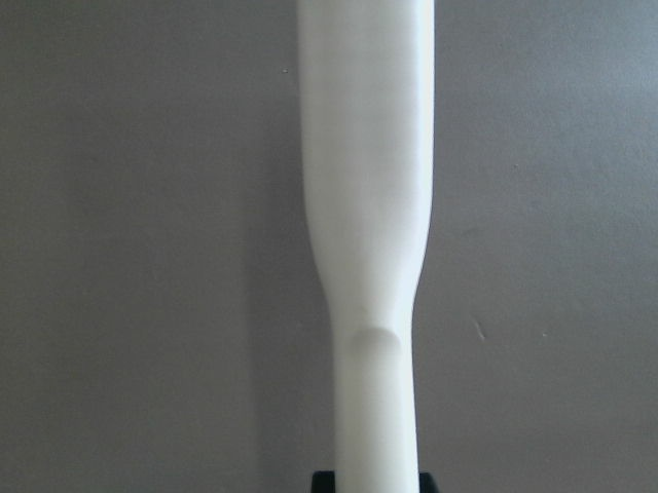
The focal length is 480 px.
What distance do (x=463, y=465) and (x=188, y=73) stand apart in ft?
1.02

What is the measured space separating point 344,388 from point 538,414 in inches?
10.34

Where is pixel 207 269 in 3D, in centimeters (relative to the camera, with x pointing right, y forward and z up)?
(-7.7, 29.6, -1.5)

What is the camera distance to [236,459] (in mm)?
308

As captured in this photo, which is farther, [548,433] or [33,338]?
[548,433]

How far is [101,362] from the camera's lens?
0.29 m

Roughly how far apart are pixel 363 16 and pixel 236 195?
182 mm

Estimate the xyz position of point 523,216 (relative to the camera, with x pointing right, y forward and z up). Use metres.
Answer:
(0.129, 0.316, 0.019)

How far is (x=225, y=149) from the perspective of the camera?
0.29 metres

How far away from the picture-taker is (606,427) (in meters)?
0.34

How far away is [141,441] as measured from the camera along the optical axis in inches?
11.82

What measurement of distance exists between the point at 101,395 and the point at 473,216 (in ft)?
0.86

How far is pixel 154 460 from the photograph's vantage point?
11.90 inches

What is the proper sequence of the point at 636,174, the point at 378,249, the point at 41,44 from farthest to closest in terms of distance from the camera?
the point at 636,174, the point at 41,44, the point at 378,249

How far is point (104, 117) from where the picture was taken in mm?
281

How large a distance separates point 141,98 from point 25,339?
0.532 ft

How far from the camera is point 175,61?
28.3 cm

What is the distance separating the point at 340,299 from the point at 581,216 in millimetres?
259

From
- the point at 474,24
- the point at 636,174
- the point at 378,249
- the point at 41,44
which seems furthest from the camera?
the point at 636,174

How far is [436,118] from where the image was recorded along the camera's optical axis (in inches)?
11.97

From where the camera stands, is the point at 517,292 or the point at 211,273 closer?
the point at 211,273

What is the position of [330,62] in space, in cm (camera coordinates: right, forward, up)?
(0.0, 12.9, 5.0)

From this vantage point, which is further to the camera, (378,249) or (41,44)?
(41,44)
